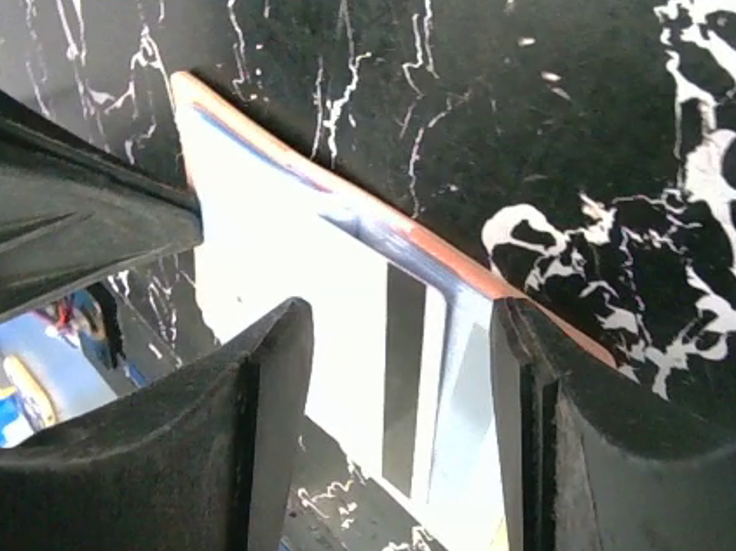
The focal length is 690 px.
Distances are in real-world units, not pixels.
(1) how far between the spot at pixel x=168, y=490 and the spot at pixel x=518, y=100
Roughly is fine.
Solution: approx. 4 inches
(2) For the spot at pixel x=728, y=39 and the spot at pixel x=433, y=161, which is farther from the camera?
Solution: the spot at pixel x=433, y=161
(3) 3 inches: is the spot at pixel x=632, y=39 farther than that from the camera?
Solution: yes
